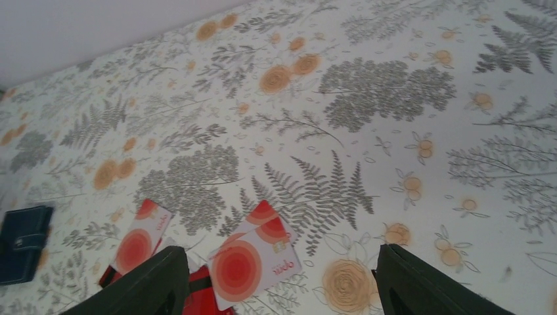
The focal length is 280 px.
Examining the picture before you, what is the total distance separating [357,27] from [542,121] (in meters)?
0.199

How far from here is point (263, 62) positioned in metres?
0.362

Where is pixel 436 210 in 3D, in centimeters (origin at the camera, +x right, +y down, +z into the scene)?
(12.3, 4.0, 22.0)

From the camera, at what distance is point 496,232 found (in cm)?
19.9

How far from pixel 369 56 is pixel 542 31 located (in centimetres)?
14.3

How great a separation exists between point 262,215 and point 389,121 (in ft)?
0.496

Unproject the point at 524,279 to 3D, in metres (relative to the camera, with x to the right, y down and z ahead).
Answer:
(0.161, 0.079, 0.184)

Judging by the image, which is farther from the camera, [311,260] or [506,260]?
[311,260]

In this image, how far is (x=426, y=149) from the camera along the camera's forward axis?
0.788 feet

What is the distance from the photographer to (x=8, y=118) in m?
0.614

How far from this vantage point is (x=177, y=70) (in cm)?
43.2

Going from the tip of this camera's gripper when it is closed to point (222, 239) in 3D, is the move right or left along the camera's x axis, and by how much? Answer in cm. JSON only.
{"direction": "left", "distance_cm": 5.9}

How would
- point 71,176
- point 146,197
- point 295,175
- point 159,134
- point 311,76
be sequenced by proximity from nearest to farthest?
point 295,175 < point 311,76 < point 146,197 < point 159,134 < point 71,176

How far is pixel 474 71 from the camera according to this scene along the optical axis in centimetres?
25.0

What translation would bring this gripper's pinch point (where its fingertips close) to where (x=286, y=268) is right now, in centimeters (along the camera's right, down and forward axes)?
(0.4, 6.1, 15.2)

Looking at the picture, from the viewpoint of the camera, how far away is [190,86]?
0.404 meters

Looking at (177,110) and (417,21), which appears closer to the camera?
(417,21)

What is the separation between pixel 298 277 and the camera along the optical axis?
9.51 inches

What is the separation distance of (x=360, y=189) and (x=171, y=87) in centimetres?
31.8

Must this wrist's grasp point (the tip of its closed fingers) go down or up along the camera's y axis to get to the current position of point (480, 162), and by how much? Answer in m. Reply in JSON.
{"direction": "up", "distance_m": 0.032}

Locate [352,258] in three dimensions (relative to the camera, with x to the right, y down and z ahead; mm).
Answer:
(59, 81, 230)

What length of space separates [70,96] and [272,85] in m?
0.443

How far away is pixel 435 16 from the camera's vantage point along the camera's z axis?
0.942 feet

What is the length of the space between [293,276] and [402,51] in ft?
0.802

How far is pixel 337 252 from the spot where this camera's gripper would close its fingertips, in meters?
0.155

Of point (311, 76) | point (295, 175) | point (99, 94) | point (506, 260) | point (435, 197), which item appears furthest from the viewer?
point (99, 94)
